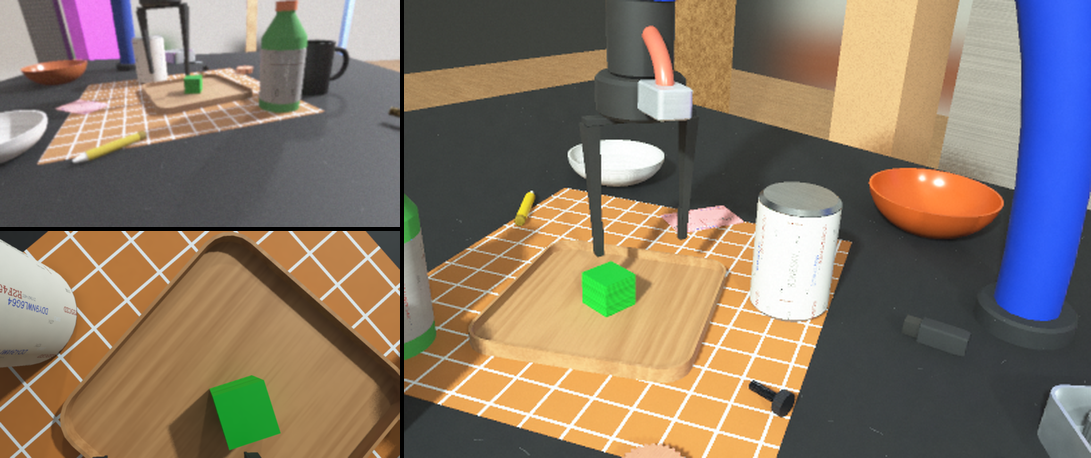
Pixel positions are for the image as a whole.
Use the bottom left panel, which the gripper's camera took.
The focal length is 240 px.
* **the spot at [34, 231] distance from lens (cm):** 18.2
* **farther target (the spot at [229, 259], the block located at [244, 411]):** spot at [229, 259]
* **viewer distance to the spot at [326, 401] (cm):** 18.0
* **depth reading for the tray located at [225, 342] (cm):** 18.0
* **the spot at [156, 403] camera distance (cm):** 17.7
